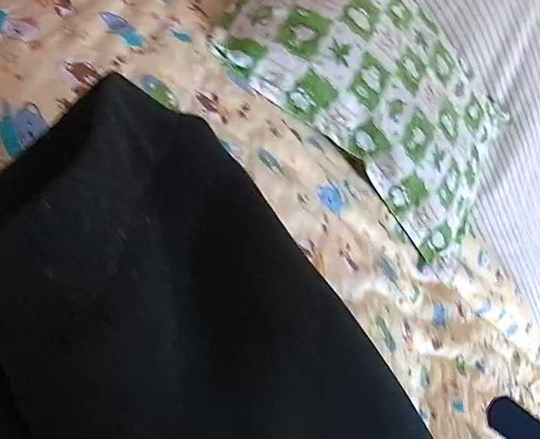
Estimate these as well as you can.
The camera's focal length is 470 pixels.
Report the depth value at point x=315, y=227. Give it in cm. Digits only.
31.5
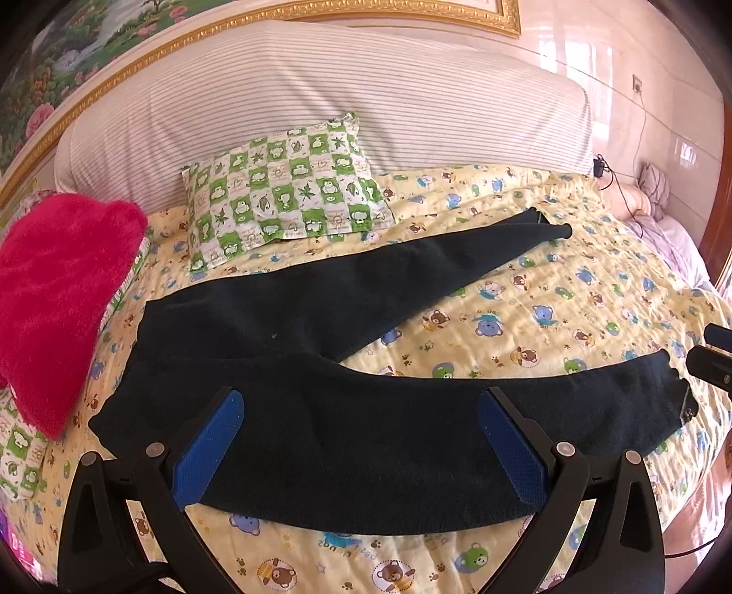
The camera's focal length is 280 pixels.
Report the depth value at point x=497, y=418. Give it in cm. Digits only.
8.6
